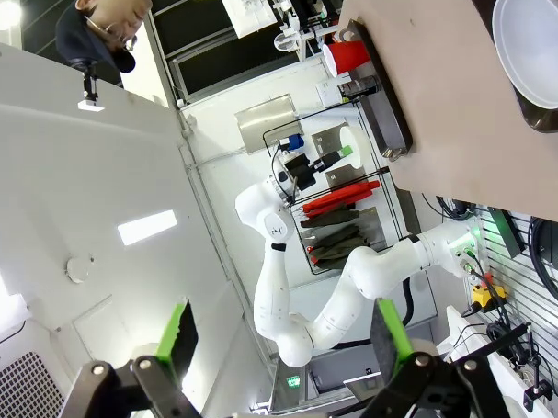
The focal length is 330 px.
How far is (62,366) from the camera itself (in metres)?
1.320

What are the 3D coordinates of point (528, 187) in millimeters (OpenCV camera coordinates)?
(341, -31, 366)

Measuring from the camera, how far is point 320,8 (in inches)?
91.65

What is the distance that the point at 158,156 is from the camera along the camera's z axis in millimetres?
3355

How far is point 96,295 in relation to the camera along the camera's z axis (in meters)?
1.800

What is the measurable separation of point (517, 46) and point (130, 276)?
2.485 meters

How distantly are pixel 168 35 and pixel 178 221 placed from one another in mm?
2457

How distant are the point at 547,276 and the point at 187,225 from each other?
11.187 ft

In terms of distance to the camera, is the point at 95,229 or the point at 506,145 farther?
the point at 95,229

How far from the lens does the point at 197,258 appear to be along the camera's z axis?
353.4 cm

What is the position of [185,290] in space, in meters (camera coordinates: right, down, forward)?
(-0.887, 0.771, 3.000)

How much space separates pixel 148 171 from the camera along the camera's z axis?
303.7 centimetres

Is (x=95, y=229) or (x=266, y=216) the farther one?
(x=95, y=229)

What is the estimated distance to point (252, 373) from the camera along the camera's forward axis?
3.826 meters

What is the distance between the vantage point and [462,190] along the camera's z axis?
0.594 m

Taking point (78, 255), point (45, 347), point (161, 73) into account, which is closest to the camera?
point (45, 347)

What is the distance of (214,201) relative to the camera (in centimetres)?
442.7

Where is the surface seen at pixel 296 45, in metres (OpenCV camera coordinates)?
(0.162, -1.521, 2.841)

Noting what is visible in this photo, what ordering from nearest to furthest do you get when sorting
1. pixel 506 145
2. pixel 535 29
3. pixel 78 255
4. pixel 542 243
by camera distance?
pixel 535 29 < pixel 506 145 < pixel 542 243 < pixel 78 255

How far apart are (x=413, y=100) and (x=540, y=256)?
0.438 metres

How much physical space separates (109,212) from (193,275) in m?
1.294

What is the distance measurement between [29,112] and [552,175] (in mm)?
2333

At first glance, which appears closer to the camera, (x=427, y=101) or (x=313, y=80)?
(x=427, y=101)
